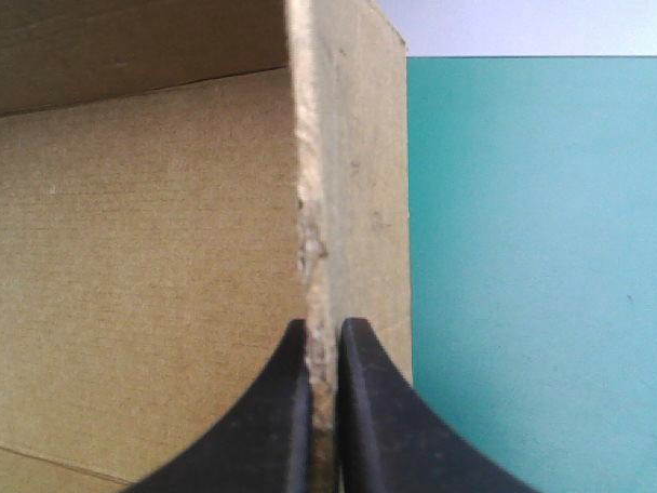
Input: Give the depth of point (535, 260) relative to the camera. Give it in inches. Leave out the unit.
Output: 16.0
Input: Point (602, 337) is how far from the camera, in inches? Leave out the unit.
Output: 14.4
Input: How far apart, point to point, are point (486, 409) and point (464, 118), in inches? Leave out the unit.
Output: 10.1
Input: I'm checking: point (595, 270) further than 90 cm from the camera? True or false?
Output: False.
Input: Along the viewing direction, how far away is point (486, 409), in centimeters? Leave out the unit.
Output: 37.1
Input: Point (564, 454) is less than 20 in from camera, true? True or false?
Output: True.
